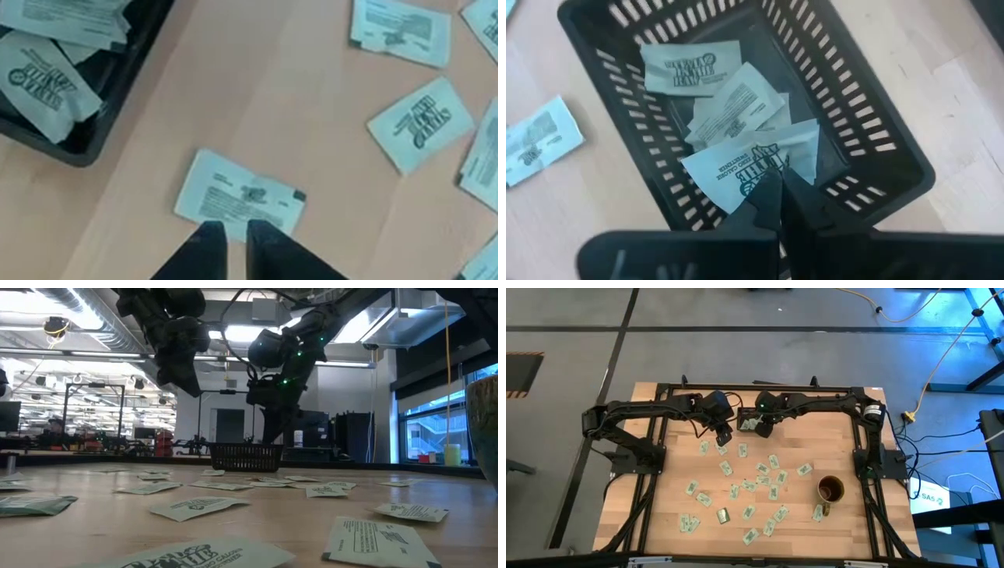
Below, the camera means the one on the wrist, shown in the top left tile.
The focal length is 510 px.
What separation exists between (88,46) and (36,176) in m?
0.067

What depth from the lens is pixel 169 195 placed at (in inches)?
9.57

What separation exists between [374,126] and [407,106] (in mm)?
25

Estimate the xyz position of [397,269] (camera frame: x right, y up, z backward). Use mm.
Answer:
(76, -68, -274)

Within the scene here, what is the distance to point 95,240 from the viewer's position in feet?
0.744

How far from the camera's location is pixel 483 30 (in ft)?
1.073

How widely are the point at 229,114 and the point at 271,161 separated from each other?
32 mm

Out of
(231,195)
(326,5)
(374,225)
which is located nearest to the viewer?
(231,195)

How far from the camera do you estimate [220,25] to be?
0.272 m

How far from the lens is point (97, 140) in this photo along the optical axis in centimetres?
18.4

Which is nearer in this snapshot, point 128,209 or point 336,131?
point 128,209

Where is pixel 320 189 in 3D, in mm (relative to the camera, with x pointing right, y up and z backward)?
(36, -26, -270)

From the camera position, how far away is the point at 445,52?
0.315 meters

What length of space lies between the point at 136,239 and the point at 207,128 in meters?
0.066

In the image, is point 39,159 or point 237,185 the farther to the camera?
point 237,185

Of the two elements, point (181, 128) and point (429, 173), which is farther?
point (429, 173)

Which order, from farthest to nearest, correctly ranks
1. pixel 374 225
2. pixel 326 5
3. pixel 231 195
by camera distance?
pixel 326 5
pixel 374 225
pixel 231 195

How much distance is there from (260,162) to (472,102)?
0.137 meters

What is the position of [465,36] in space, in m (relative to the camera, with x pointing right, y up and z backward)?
(0.127, 0.061, -0.322)

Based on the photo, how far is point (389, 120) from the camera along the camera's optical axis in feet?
0.958

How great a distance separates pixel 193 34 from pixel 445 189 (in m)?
0.162

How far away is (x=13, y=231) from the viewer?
21.6 cm

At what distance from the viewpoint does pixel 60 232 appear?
0.728ft
